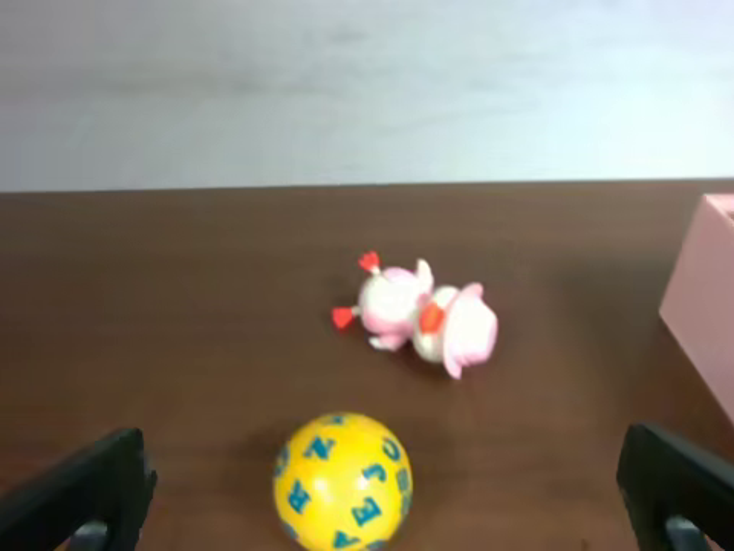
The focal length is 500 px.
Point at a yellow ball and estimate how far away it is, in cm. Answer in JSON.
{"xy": [343, 475], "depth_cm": 21.9}
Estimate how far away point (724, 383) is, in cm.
31.9
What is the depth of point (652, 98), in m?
0.563
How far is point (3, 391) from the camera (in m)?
0.345
